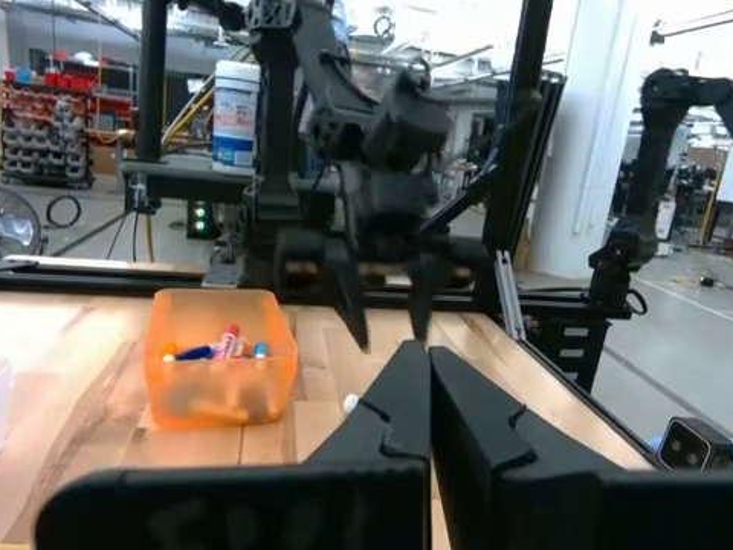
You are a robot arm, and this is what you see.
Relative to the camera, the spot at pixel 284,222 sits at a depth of 2.3 ft.
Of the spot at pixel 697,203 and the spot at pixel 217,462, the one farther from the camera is the spot at pixel 697,203.
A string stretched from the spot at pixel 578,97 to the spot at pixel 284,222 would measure 11.7 ft.
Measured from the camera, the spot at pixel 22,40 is 13.0 ft away.
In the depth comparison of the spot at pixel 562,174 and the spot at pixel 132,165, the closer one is the spot at pixel 132,165.
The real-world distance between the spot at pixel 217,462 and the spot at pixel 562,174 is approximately 12.5 ft.
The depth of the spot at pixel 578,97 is 11.8 ft.
